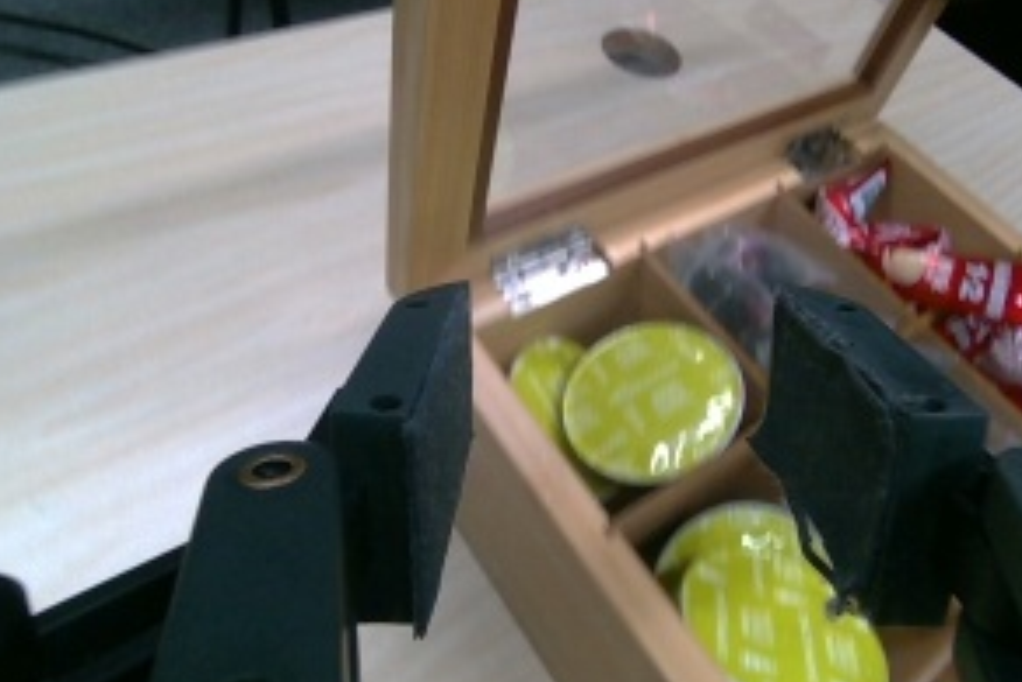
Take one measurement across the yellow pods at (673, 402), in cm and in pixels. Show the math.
True span ≈ 5.4 cm
Edges: (561, 402), (743, 402)
Span in the image = 743 − 561 = 182 px
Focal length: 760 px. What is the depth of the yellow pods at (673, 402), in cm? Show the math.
Distance from the camera = focal length × true span ÷ span in the image = 760 × 5.4 ÷ 182 = 22.5 cm
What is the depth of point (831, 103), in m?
0.295
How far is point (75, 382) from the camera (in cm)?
25.8
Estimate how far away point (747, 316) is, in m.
0.246
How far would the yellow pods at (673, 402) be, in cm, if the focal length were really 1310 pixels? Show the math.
Distance from the camera = focal length × true span ÷ span in the image = 1310 × 5.4 ÷ 182 = 38.9 cm
